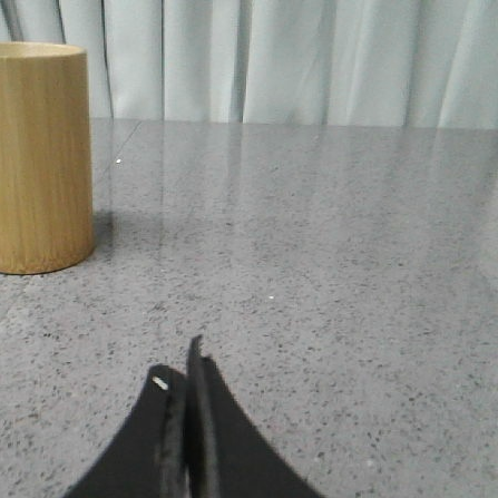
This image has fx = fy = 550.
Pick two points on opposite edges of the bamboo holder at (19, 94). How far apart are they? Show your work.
Physical size ≈ 15.0 cm
Opposite edges: (16, 43), (26, 273)
Size in pixels = √((26 - 16)² + (273 - 43)²) = 230 px
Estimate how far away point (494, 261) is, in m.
0.371
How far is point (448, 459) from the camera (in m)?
0.213
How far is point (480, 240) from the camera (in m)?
0.403
